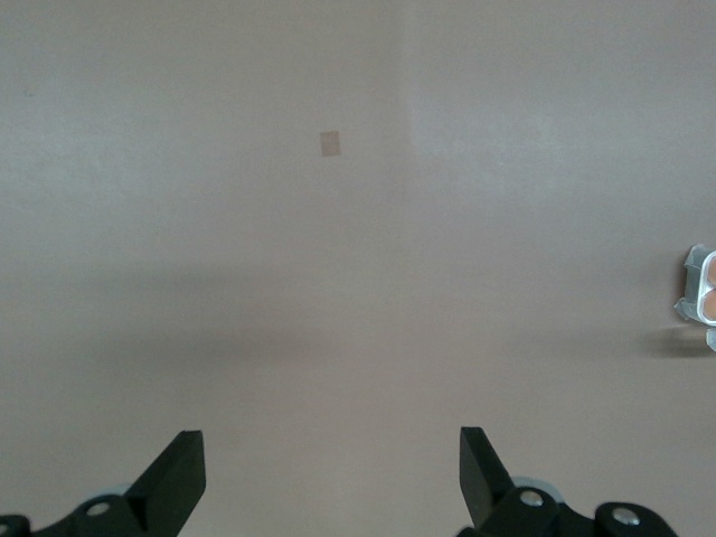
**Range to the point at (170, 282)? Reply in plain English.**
The camera sees the point at (170, 282) at a depth of 0.569 m.

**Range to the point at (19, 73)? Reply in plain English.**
The camera sees the point at (19, 73) at a depth of 0.524 m.

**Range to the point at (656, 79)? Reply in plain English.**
The camera sees the point at (656, 79) at a depth of 0.540 m.

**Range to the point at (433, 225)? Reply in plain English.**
The camera sees the point at (433, 225) at a depth of 0.564 m.

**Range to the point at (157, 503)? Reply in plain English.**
The camera sees the point at (157, 503) at a depth of 0.118 m.

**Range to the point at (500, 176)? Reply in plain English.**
The camera sees the point at (500, 176) at a depth of 0.556 m.

